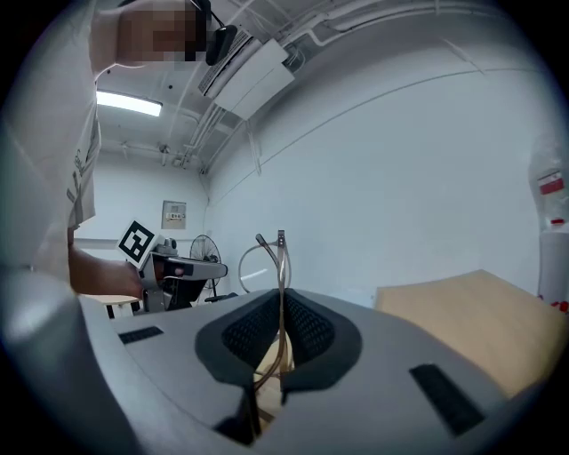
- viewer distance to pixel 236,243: 1.87 meters.
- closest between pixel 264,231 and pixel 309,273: Pixel 309,273.
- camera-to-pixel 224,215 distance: 2.16 meters.
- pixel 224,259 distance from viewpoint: 2.12 meters.
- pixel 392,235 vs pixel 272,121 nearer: Pixel 392,235.
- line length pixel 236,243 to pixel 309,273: 1.21 meters.
